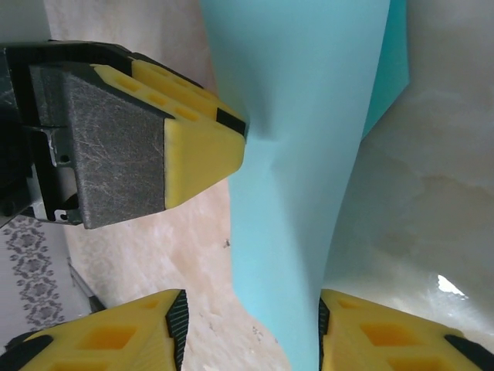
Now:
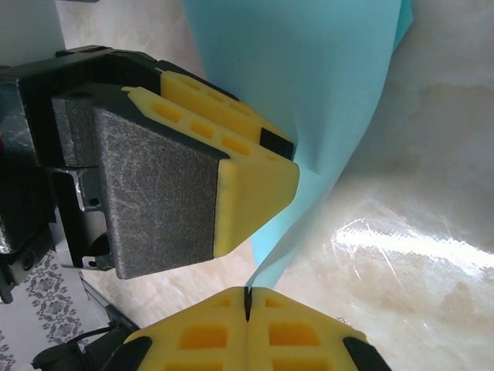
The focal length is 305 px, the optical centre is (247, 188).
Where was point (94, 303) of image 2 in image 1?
[78, 291]
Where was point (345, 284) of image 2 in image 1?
hidden
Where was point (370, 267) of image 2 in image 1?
hidden
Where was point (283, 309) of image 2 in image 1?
on the gripper
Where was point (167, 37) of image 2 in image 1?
[188, 62]
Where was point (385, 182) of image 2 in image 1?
[379, 252]
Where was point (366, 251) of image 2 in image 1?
hidden
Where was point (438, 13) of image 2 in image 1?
[451, 112]
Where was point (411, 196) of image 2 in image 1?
[402, 271]
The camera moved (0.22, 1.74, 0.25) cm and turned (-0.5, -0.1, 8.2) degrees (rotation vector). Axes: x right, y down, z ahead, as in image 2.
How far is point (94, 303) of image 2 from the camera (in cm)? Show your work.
Same point in image 1: (78, 291)
Lens distortion: small
With the camera's turn undone = (78, 291) rotated by (0.5, 0.1, -8.2) degrees = (95, 311)
Parallax in y = 311 - 303 = 8 px, too small to triangulate
Depth ≈ 68.5 cm
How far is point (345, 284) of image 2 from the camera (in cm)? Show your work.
Same point in image 1: hidden, so can't triangulate
Depth ≈ 13.7 cm
